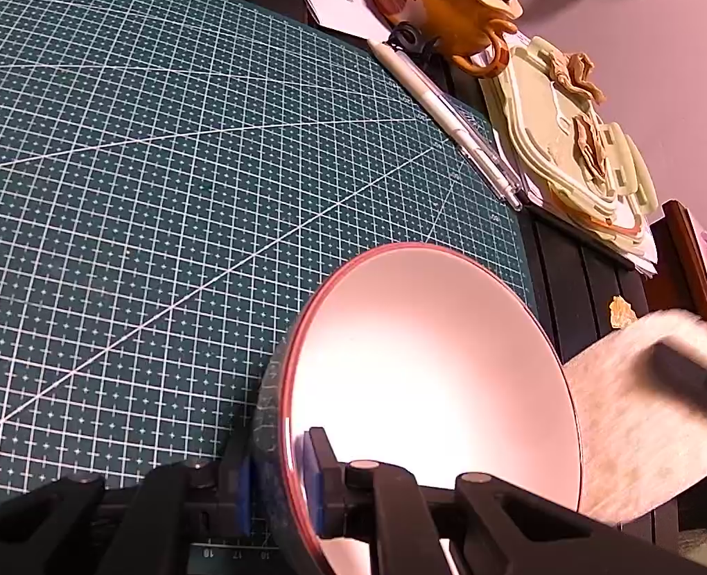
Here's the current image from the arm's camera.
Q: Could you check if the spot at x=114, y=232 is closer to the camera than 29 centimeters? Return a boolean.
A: true
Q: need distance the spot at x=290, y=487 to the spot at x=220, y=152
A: around 153 millimeters
